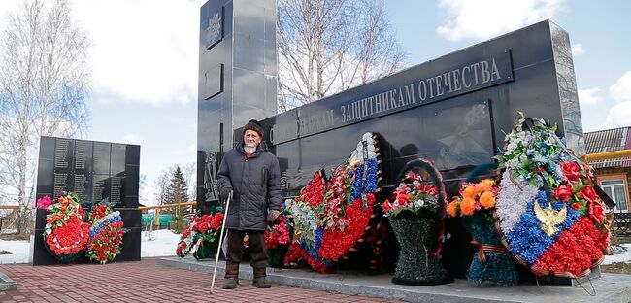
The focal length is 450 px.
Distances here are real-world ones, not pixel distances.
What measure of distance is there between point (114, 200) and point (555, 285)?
8655mm

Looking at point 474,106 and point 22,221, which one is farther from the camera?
point 22,221

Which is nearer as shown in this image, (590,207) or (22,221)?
(590,207)

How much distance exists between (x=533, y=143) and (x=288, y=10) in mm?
14559

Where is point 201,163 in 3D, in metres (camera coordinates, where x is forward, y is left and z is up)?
(9.47, 2.41, -0.26)

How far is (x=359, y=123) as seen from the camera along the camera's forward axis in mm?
5742

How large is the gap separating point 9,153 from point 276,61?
1303cm

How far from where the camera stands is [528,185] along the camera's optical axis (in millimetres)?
3357

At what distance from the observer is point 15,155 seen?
16828mm

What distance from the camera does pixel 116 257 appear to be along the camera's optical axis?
30.2 ft

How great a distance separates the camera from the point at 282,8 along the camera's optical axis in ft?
55.9

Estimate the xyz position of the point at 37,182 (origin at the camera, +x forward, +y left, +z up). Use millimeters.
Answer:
(8891, 5506, -605)

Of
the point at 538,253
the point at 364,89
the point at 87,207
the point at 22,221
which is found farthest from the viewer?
the point at 22,221

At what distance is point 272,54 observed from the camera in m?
9.50

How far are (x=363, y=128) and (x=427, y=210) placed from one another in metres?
1.85

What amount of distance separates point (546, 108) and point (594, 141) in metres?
19.1

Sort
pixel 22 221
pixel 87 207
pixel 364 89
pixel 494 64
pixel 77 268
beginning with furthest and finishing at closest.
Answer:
pixel 22 221 > pixel 87 207 > pixel 77 268 > pixel 364 89 > pixel 494 64

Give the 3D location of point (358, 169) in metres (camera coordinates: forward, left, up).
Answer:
(5.05, -0.49, -0.20)

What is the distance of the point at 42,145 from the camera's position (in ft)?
29.9

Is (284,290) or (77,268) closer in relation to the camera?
(284,290)

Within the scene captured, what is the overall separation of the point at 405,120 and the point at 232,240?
2347mm

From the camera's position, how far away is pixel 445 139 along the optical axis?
4.66 meters

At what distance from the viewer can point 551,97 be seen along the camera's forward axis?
3.83 metres
